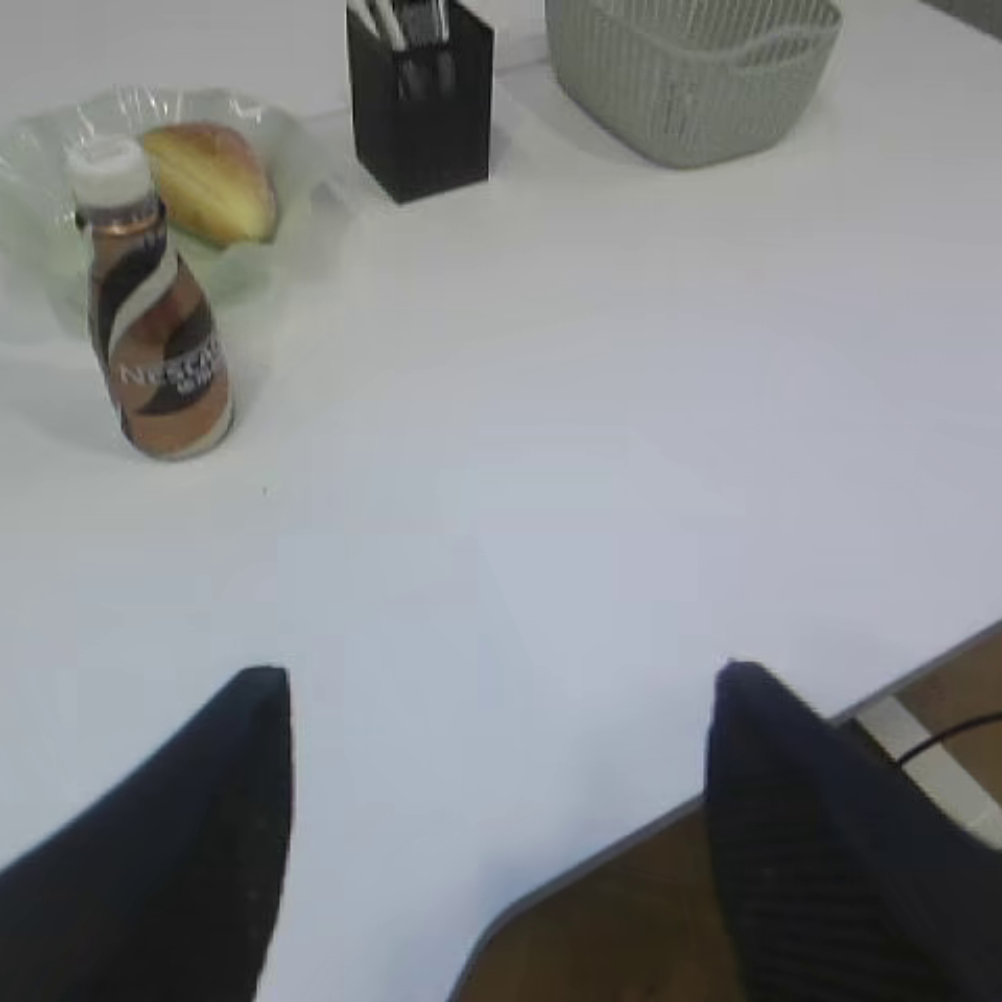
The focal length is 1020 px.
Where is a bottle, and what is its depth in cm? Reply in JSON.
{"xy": [151, 322], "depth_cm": 46.0}
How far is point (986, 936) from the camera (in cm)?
6.8
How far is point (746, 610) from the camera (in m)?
0.466
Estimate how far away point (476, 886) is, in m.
0.380
